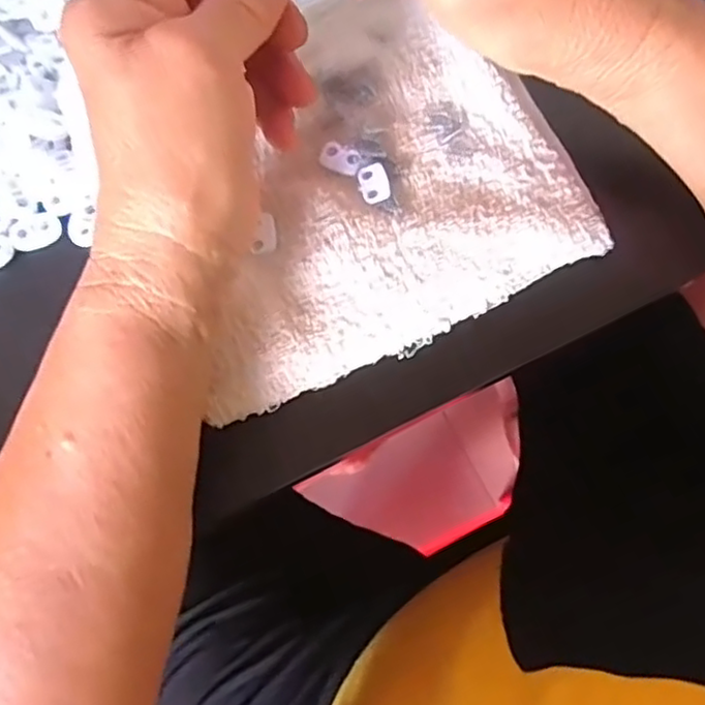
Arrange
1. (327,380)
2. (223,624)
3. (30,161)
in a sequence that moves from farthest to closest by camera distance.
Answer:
(223,624)
(30,161)
(327,380)

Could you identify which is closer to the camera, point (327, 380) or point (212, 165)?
point (212, 165)

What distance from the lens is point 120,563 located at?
227mm

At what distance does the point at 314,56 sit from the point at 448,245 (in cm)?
11.7

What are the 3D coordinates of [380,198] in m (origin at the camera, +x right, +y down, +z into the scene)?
(0.012, -0.067, 0.292)

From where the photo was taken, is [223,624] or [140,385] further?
[223,624]

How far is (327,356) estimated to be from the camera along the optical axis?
0.279m

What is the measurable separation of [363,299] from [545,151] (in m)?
0.105

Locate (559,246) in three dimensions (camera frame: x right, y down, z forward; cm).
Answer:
(8.7, -4.5, 28.1)

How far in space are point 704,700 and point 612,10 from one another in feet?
0.705

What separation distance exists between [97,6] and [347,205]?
12.0cm

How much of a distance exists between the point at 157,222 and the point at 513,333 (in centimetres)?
42.2

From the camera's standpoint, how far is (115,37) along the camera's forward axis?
20.6 cm

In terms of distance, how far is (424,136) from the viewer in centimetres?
30.2

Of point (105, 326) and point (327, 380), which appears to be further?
point (327, 380)

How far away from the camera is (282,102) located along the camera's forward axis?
0.268m

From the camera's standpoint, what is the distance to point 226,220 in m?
0.221

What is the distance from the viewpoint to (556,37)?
22.2cm

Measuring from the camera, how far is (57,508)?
220mm

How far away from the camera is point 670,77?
230 mm

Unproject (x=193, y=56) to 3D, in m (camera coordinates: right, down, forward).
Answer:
(-0.048, -0.090, 0.205)

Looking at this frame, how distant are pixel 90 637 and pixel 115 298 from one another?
0.354 ft

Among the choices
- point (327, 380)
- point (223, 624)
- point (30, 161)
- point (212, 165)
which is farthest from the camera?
point (223, 624)
